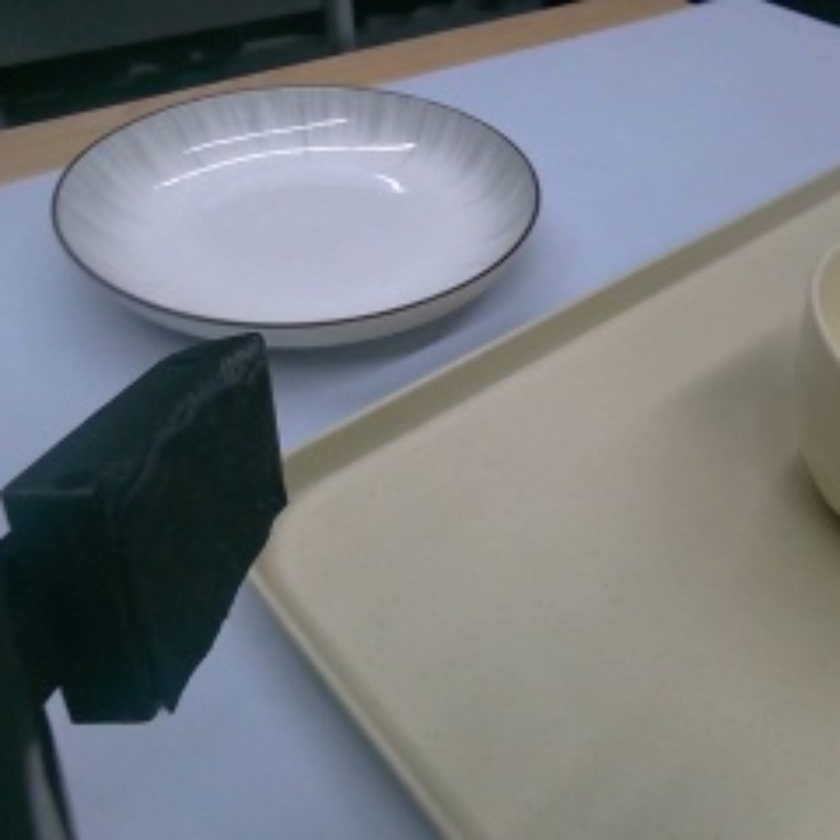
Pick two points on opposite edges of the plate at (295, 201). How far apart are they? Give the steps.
Physical size ≈ 17.4 cm
Edge pixels: (54, 215), (537, 215)
Apparent size = 537 − 54 = 483 px
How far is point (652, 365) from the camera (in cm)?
27.8
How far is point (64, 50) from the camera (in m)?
1.44
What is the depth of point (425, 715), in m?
0.18
